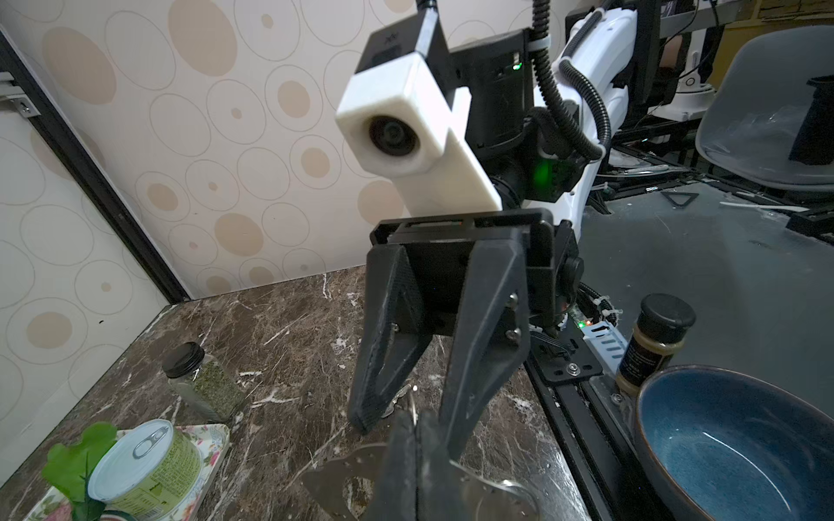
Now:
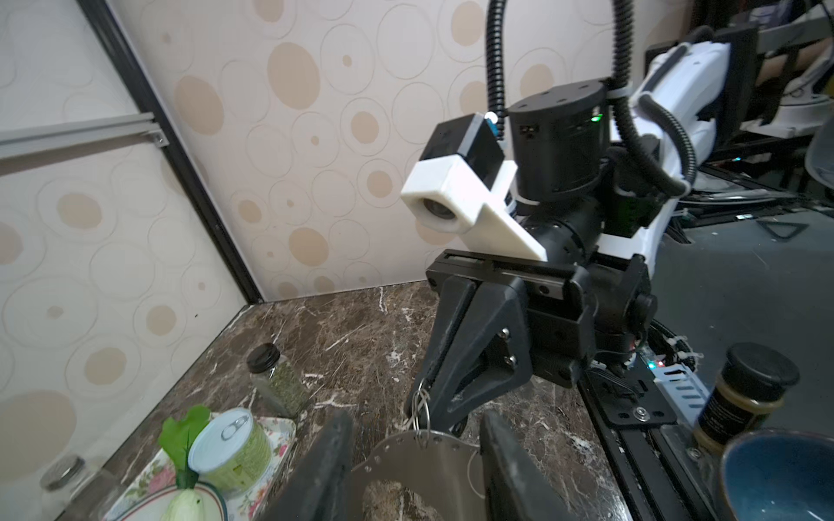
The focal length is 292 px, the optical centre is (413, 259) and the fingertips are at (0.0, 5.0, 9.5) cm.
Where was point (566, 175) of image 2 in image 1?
[490, 127]
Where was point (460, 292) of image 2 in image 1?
[390, 263]
